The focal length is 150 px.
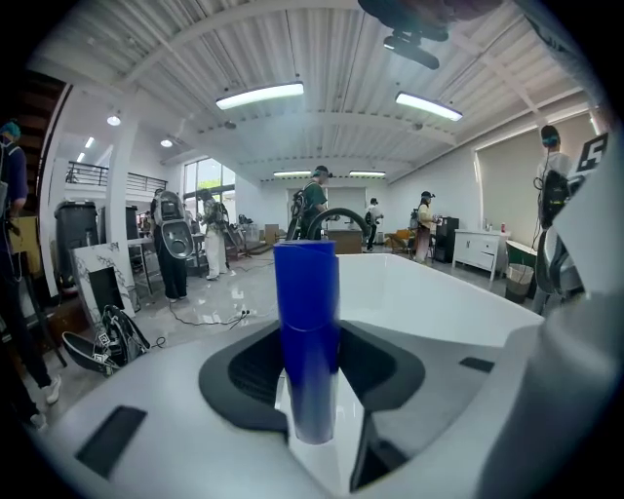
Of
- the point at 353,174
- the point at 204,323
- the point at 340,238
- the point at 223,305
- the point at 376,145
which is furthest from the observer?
the point at 353,174

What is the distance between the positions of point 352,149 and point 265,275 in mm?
3977

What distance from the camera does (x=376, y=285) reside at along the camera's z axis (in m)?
1.170

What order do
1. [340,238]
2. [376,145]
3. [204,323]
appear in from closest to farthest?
[204,323] → [340,238] → [376,145]

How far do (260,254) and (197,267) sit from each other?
2.235 meters

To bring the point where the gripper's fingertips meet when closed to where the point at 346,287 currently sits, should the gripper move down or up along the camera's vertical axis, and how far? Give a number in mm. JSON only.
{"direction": "down", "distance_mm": 262}

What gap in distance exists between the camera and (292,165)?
441.7 cm

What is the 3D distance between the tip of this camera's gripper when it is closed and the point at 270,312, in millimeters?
1512

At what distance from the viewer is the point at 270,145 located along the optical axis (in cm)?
324.2

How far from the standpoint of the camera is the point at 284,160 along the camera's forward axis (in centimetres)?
423.8

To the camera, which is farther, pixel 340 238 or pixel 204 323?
pixel 340 238

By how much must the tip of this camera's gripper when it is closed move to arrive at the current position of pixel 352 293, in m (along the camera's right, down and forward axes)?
(0.340, 0.323, 1.073)

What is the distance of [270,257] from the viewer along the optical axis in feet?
13.325

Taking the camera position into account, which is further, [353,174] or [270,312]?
[353,174]

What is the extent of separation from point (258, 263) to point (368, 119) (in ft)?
12.786

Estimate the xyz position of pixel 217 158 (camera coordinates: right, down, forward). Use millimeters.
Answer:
(-2416, -2366, 3108)

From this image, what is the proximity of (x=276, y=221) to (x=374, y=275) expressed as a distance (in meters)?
4.784

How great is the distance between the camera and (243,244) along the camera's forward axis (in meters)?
4.168

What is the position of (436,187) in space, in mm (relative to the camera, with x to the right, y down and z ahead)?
(3705, -1821, 3396)

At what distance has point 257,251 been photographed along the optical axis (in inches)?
186.20

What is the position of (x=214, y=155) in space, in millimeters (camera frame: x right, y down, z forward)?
(-2412, -2341, 2923)

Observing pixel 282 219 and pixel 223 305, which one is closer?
pixel 223 305

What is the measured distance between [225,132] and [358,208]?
5.115 metres

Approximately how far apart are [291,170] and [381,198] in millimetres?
3737

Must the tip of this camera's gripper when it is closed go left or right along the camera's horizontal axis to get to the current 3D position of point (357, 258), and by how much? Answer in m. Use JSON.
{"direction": "right", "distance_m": 0.375}

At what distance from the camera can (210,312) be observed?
131.8 centimetres

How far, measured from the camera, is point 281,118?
7.367 ft
